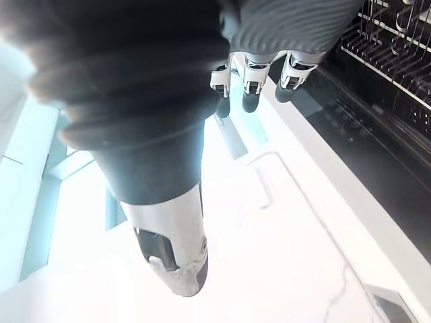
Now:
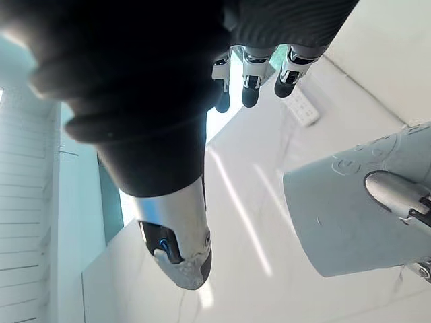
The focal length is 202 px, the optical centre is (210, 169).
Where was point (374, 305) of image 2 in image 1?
out of view
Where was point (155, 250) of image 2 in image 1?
on the gripper
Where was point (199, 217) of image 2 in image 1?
on the gripper
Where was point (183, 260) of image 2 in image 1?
on the gripper
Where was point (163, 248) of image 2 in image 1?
on the gripper
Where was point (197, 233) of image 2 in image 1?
on the gripper
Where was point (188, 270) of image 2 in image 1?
on the gripper
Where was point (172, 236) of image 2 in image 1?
on the gripper
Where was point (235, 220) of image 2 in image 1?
hidden
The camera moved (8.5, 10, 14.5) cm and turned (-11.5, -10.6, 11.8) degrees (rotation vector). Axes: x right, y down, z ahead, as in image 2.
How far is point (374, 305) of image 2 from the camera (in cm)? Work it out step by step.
Same point in image 1: out of view, so can't triangulate
Estimated depth ~ 52.0 cm
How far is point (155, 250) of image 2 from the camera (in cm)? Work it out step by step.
Same point in image 1: it moves with the camera, so can't triangulate
Estimated depth ~ 7.1 cm
